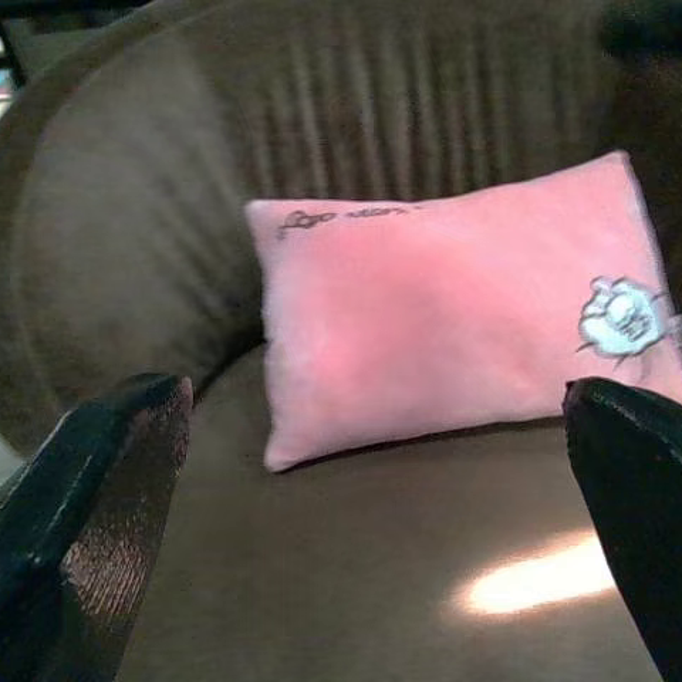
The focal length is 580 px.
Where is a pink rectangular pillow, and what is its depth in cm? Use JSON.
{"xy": [442, 311], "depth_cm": 49.1}
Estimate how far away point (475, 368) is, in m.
0.491
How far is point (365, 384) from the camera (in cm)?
49.4
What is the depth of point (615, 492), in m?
0.086
